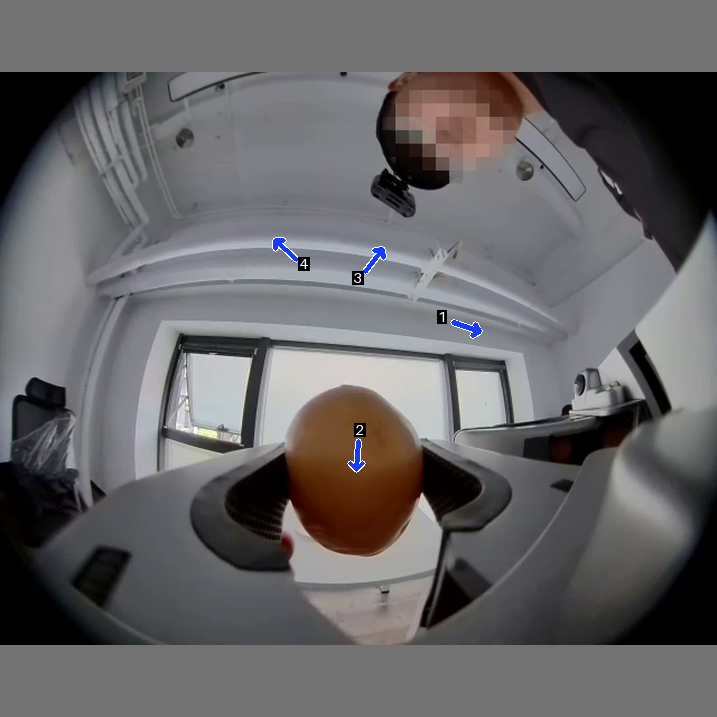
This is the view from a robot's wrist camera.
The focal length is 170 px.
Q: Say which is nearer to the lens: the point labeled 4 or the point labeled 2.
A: the point labeled 2
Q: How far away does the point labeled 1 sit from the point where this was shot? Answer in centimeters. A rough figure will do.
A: 136 cm
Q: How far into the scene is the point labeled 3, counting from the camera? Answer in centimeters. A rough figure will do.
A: 75 cm
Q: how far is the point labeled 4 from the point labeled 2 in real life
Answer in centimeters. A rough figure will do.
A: 96 cm
